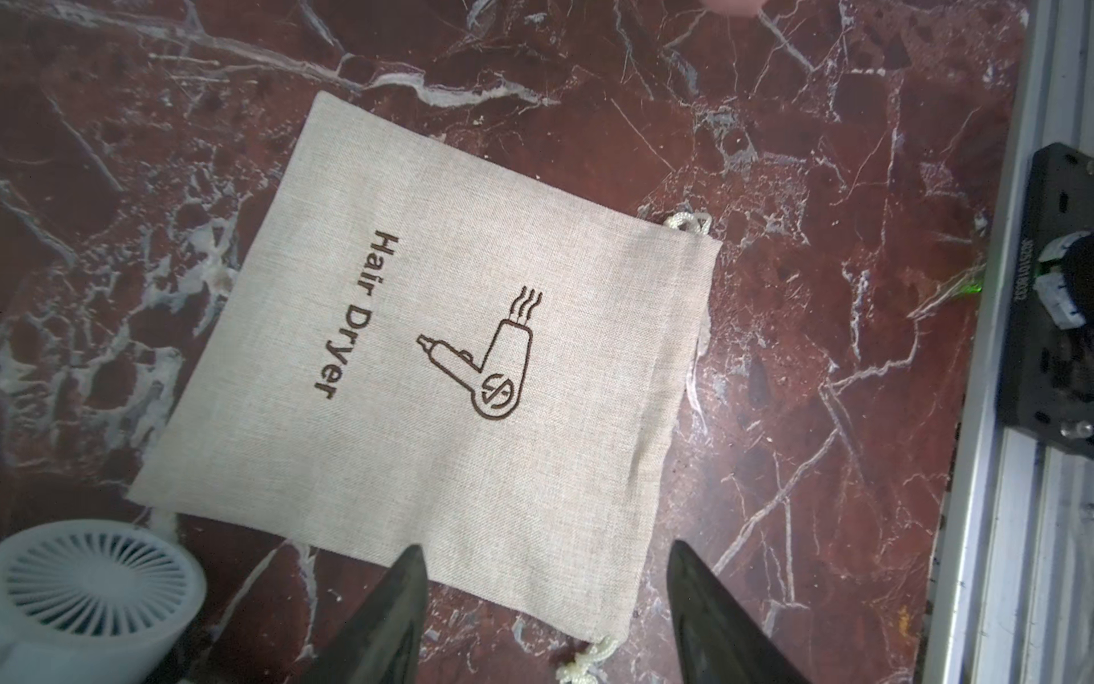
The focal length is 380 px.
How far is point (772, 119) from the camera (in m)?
0.263
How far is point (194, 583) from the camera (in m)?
0.172
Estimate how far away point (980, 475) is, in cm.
24.1
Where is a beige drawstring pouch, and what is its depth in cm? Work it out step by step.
Location: (435, 390)
Edge pixels: (230, 297), (670, 433)
Span in the image = sqrt((670 - 230)^2 + (433 - 297)^2) = 461 px
Real span ≈ 24.7 cm
Distance = focal length * real span / span in the image = 380 * 24.7 / 461 = 20.4 cm
